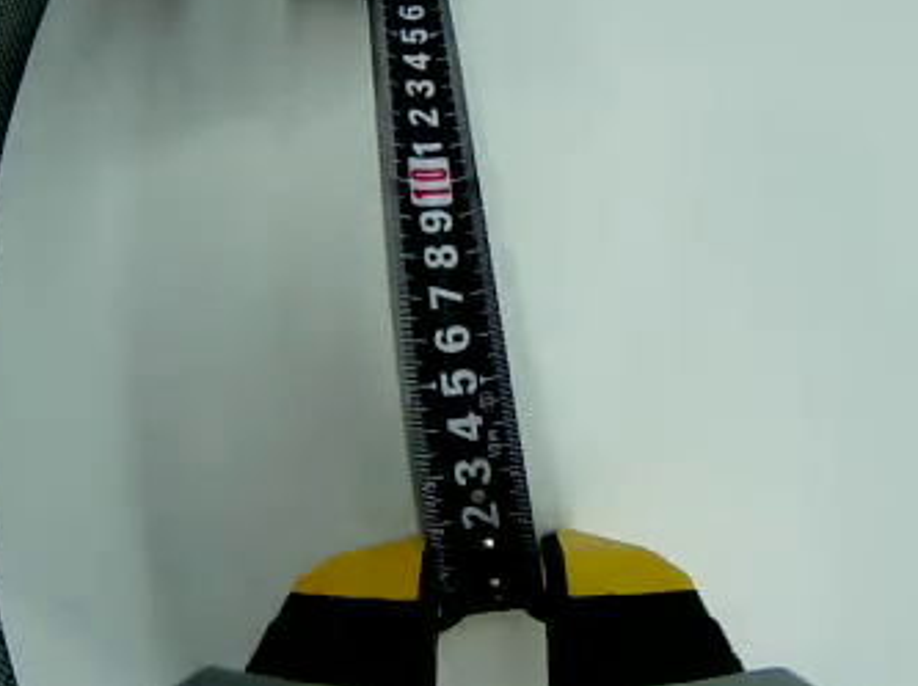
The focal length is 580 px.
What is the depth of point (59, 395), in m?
0.142
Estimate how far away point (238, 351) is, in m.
0.144
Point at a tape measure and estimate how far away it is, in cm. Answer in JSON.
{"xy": [483, 566], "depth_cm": 10.6}
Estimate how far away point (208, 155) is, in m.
0.163
